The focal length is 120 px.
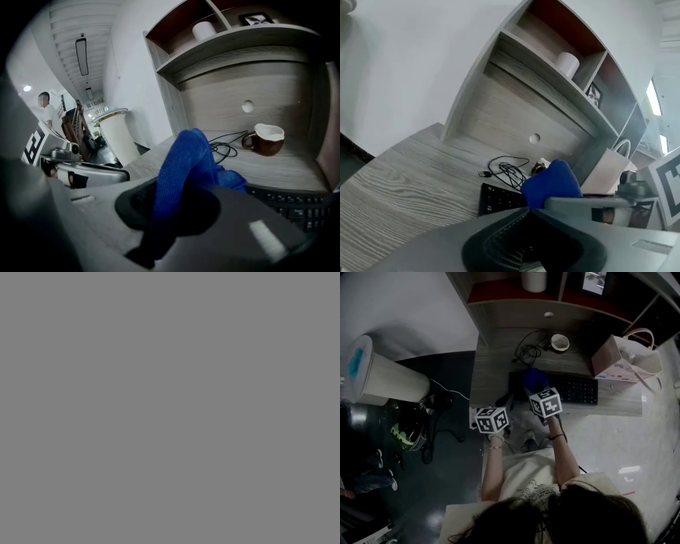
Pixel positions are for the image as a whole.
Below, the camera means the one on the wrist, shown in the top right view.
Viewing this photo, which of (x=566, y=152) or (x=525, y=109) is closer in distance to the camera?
(x=525, y=109)

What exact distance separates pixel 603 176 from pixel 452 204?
1.673ft

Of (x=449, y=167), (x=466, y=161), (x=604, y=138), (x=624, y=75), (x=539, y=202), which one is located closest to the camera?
(x=539, y=202)

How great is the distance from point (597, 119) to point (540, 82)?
0.29 meters

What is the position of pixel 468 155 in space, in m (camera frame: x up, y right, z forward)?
(-0.053, -0.119, 0.330)

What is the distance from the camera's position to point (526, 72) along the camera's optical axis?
0.41 m

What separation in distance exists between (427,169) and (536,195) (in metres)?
0.20

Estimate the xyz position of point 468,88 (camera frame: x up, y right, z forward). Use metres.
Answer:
(0.136, -0.119, 0.330)

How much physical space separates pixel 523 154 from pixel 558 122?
21.6 cm

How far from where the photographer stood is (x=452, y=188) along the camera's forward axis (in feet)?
0.62

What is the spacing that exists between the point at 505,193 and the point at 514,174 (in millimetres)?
131

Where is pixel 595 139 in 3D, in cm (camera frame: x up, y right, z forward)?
(-0.8, 45.6, 53.6)

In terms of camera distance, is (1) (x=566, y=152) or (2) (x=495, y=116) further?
(1) (x=566, y=152)

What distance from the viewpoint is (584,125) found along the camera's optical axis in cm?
50.9

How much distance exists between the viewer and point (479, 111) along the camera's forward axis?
445 mm

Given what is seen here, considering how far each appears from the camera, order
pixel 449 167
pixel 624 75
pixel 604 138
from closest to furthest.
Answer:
pixel 449 167
pixel 624 75
pixel 604 138

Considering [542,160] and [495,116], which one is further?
[495,116]

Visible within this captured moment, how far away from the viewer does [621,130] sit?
0.41 m

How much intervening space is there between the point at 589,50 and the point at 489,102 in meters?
0.45

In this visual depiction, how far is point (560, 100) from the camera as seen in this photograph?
455 mm

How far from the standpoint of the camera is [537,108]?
18.73 inches

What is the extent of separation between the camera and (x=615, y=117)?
0.47m

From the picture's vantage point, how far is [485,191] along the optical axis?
185 millimetres
